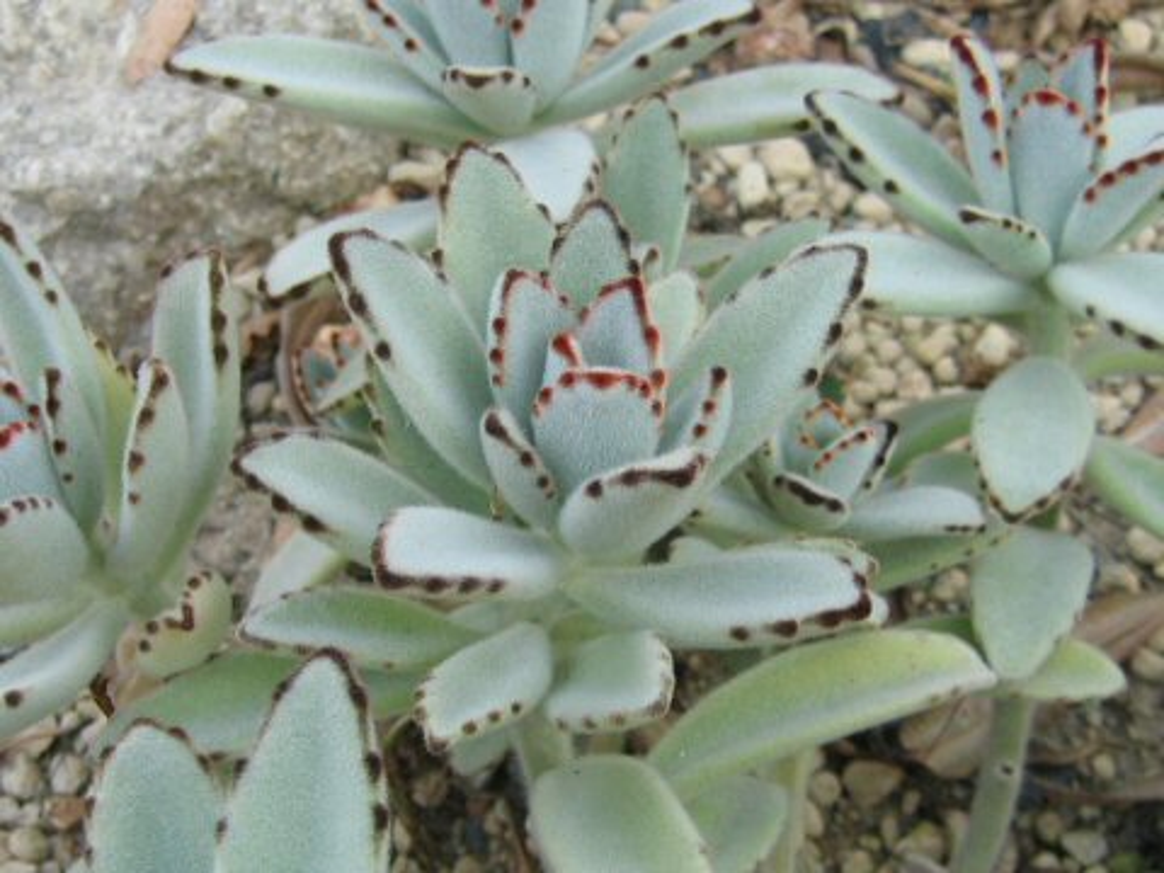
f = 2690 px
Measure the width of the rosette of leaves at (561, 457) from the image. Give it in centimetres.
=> roughly 12.1 centimetres
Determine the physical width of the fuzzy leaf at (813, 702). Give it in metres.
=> roughly 0.019 metres
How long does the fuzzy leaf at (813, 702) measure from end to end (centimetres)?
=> roughly 6.5 centimetres
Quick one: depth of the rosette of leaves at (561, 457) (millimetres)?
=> roughly 475 millimetres
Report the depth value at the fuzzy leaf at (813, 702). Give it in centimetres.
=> roughly 51.8 centimetres
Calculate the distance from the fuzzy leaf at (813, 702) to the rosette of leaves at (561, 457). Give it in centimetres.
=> roughly 8.0 centimetres
